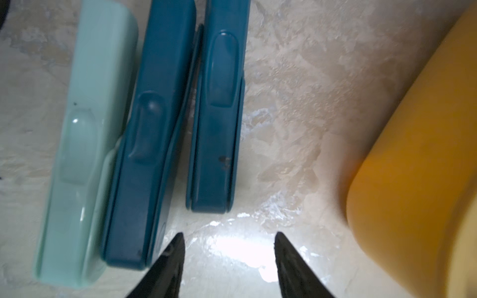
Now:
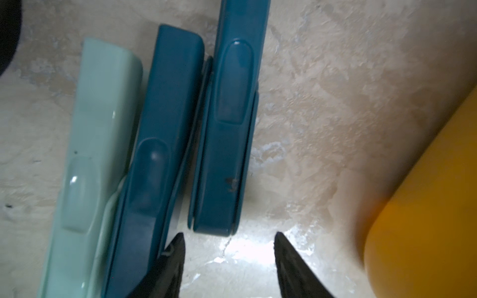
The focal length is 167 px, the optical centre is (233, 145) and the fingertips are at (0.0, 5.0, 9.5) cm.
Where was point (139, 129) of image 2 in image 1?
[137, 84]
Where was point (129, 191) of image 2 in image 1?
[128, 141]
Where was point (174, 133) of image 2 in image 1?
[170, 88]
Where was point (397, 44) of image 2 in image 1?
[366, 20]
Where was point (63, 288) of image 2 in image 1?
[62, 244]
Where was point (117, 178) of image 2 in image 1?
[115, 136]
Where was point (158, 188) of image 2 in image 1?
[156, 138]
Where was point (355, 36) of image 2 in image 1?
[330, 12]
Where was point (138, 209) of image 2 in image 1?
[138, 159]
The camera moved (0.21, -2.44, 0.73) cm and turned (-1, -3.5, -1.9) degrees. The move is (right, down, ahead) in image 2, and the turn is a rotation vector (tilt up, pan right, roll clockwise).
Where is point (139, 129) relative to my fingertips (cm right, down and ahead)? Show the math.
Same point in image 1: (137, 84)
Lens distortion: small
With the camera's turn undone = (137, 84) rotated by (1, 3.5, 1.9) degrees = (152, 80)
Disparity in y = 80 - 129 = -49 px
Pixels from centre = 80 - 145 = -65 px
Depth = (focal length * move down - pixels from centre * move ahead) / disparity = (167 * (-2.44) - (-65) * 0.73) / (-49) = (-407.48 - (-47.45)) / (-49) = -360.03 / (-49) = 7.3 cm
Right of the camera = (x - centre x) * depth / focal length = (139 - 233) * 7.3 / 167 = -4.1 cm
Down from the camera = (y - centre y) * depth / focal length = (129 - 145) * 7.3 / 167 = -0.7 cm
Offset = (right, down, depth) - fingertips = (-4.1, -0.7, 7.3) - (0.0, 5.0, 9.5) = (-4.1, -5.7, -2.2) cm
Between the fingers? no
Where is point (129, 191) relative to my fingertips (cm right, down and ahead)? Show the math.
Same point in image 1: (128, 141)
Lens distortion: small
With the camera's turn undone = (128, 141) rotated by (1, 3.5, 1.9) degrees = (142, 135)
Disparity in y = 135 - 191 = -56 px
Pixels from centre = 135 - 145 = -10 px
Depth = (focal length * move down - pixels from centre * move ahead) / disparity = (167 * (-2.44) - (-10) * 0.73) / (-56) = (-407.48 - (-7.3)) / (-56) = -400.18 / (-56) = 7.1 cm
Right of the camera ~ -4.5 cm
Down from the camera ~ 1.8 cm
Offset = (right, down, depth) - fingertips = (-4.5, 1.8, 7.1) - (0.0, 5.0, 9.5) = (-4.5, -3.2, -2.4) cm
Between the fingers? no
